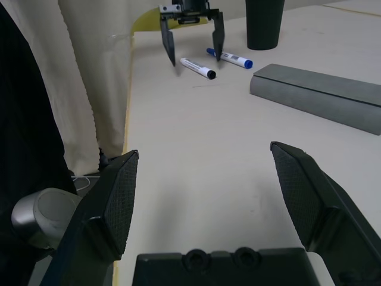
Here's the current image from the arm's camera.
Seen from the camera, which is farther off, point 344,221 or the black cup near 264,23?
The black cup near 264,23.

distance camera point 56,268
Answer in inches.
Roughly 2.5 inches.

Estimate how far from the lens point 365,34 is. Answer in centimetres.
Roughly 47.8 centimetres.

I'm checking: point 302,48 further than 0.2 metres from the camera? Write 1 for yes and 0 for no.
1

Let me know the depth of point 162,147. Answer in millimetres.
Roughly 258 millimetres.

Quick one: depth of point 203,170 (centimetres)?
Roughly 22.3 centimetres.

